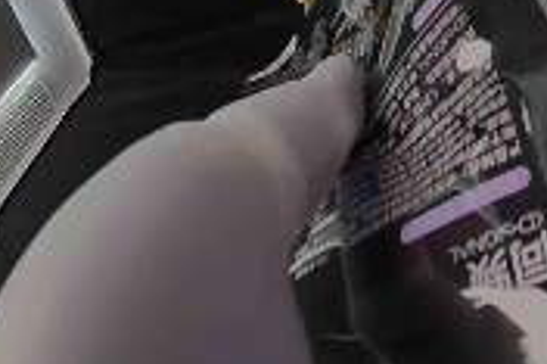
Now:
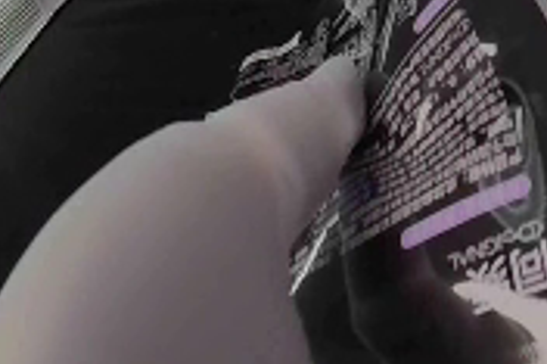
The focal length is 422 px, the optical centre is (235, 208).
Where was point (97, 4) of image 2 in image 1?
[110, 98]
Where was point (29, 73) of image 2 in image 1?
[47, 172]
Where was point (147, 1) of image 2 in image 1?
[158, 93]
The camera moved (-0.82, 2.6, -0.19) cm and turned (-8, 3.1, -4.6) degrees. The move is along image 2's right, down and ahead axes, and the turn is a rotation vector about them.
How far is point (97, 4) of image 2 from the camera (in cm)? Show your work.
Same point in image 1: (110, 98)
Lens distortion: too large to triangulate
Depth by eye ≈ 142.7 cm
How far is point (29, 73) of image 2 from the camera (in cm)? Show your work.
Same point in image 1: (47, 172)
Lens distortion: too large to triangulate
Depth by eye ≈ 135.3 cm
